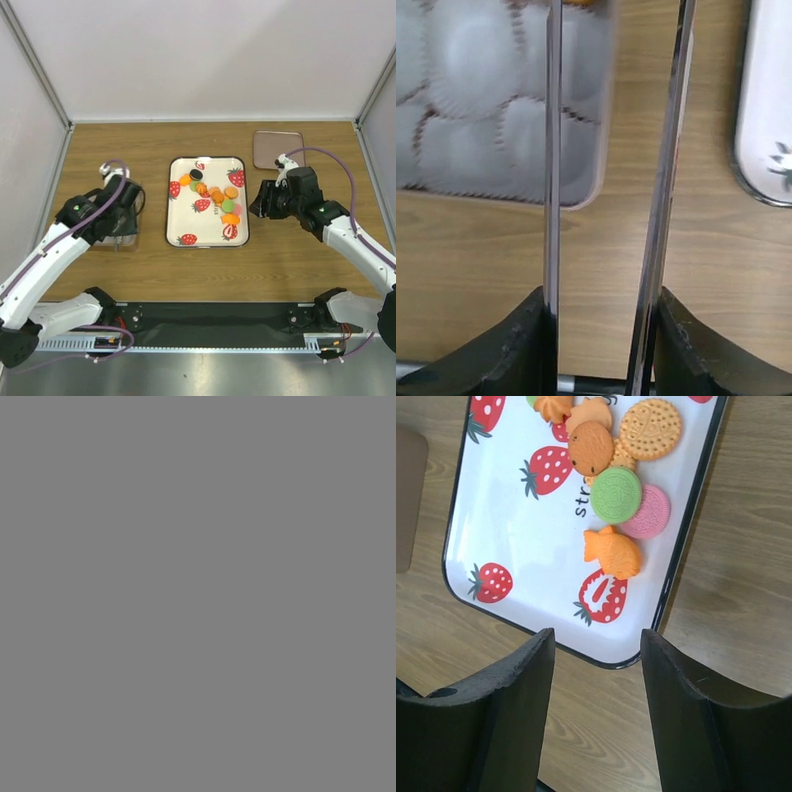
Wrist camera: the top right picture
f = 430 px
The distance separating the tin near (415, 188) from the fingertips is 21 centimeters.
